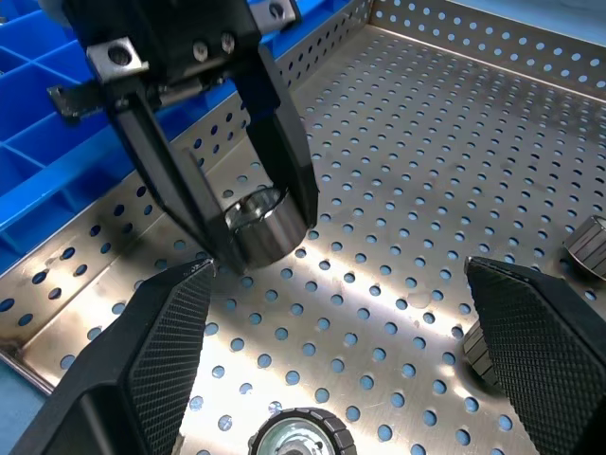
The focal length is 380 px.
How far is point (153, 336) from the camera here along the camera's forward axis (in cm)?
6.6

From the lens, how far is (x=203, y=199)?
144 mm

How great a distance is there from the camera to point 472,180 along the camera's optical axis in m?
0.299

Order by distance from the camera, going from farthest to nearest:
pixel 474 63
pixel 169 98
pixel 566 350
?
pixel 474 63, pixel 169 98, pixel 566 350

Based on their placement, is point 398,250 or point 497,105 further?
point 497,105

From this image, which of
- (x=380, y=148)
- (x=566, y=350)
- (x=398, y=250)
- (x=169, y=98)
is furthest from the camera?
(x=380, y=148)

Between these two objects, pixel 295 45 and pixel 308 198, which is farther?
pixel 295 45

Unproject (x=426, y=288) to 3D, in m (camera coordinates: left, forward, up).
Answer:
(-0.081, 0.237, -0.038)

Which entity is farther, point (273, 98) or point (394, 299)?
point (394, 299)

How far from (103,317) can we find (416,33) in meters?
0.432

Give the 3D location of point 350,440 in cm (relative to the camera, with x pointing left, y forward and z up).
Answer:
(-2.3, 16.4, -9.3)

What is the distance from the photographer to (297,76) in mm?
351

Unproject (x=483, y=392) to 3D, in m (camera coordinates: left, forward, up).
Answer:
(-0.100, 0.201, -0.089)

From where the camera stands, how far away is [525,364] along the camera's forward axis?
7.5 cm

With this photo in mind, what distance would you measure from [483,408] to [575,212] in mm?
183

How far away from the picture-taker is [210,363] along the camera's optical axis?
7.94 inches

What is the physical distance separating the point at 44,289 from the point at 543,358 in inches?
8.78

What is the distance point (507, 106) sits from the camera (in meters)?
0.368

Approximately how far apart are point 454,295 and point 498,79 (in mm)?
286

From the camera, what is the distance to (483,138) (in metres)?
0.333

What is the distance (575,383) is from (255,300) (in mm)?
177

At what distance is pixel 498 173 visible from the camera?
306 millimetres

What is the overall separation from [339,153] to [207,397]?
0.672 feet
